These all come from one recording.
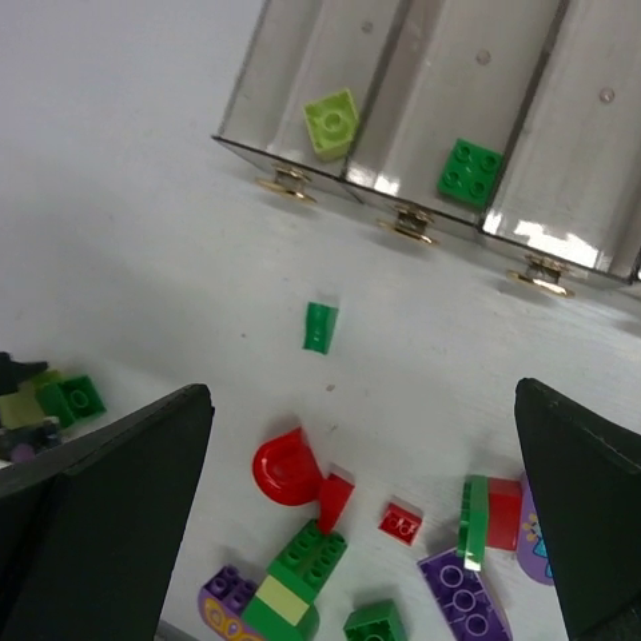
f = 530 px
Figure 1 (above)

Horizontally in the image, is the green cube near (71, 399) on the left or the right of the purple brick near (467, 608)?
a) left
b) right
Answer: a
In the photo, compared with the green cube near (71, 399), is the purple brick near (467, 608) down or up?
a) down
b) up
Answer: a
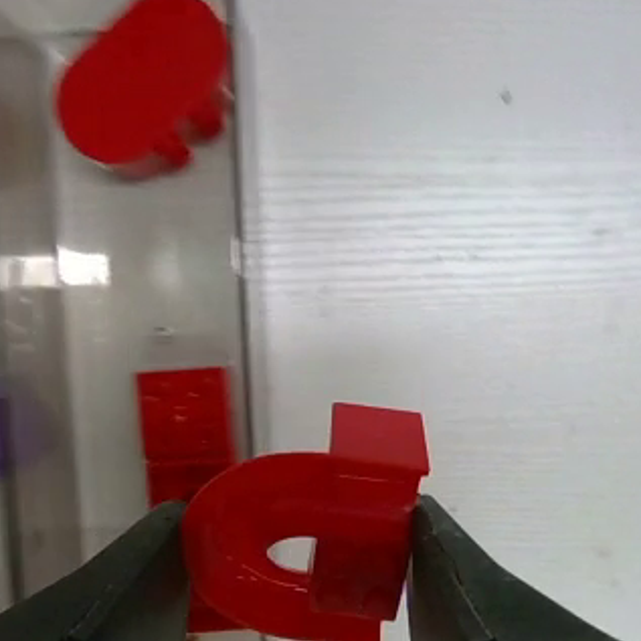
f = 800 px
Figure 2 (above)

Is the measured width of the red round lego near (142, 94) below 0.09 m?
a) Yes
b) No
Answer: a
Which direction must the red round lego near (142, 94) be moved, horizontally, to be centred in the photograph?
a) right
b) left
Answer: a
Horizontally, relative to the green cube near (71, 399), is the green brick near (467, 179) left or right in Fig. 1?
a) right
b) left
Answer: a
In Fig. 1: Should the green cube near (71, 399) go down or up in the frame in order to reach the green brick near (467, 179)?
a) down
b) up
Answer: b
